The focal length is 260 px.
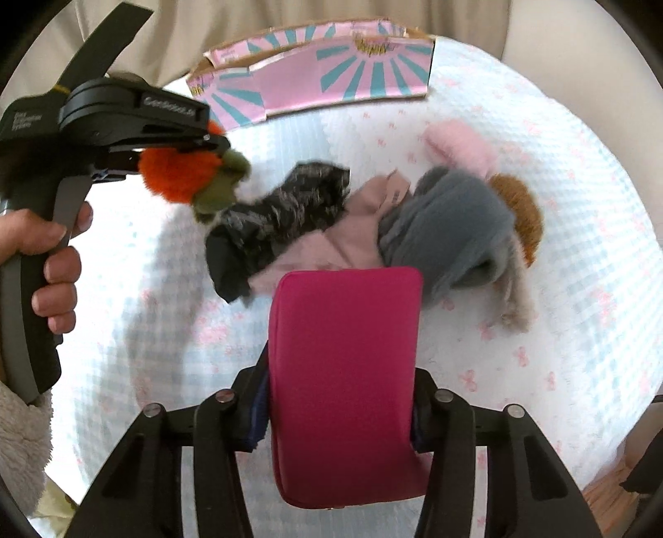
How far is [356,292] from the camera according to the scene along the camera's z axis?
8.7 centimetres

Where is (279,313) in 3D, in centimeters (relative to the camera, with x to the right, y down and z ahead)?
(-1.8, 1.1, 8.8)

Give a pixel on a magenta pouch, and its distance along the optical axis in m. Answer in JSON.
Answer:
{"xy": [343, 372], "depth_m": 0.079}

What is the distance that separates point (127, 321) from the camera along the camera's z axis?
20.1 cm

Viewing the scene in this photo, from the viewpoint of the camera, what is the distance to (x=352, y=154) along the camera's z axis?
0.263 metres

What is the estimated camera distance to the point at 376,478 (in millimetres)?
67

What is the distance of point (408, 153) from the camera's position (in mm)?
259

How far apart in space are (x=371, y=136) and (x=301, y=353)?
0.284 metres

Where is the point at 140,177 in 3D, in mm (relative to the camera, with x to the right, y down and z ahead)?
(-298, -164, 290)

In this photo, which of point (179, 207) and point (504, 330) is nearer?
point (504, 330)

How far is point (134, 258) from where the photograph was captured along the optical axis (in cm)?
23.2

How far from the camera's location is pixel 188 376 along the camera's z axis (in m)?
0.179

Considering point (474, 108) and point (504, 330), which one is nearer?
point (504, 330)

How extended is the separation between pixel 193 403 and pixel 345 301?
17.1 cm

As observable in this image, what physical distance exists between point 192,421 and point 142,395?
176mm

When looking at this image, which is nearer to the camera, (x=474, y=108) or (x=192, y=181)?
(x=192, y=181)

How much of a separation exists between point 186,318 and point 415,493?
0.214 meters

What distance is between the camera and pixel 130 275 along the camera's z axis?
22.3 cm

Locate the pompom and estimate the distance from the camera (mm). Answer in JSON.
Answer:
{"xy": [174, 176], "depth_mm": 140}
